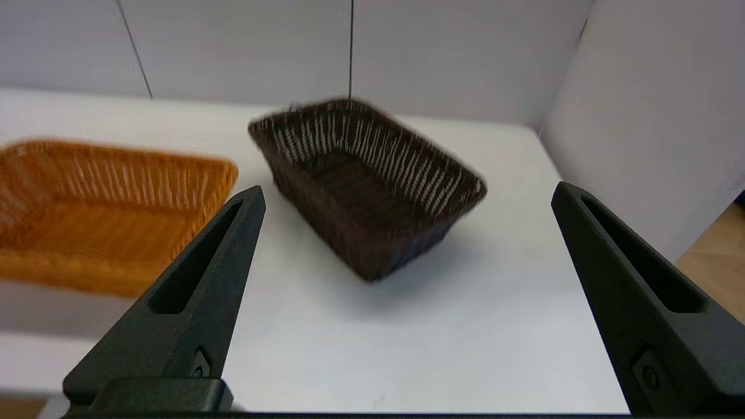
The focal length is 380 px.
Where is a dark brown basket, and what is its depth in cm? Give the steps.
Pixel: (367, 185)
Endpoints: (306, 220), (403, 125)
Span in the image = √((403 - 306)² + (220 - 125)²) = 136 px
True span ≈ 18.9 cm
Distance from the camera = focal length · true span / span in the image = 380 · 18.9 / 136 = 52.8 cm
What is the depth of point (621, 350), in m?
0.09
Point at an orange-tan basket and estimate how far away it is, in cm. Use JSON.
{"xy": [105, 215], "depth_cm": 48.2}
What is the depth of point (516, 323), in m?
0.40
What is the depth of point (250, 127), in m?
0.49
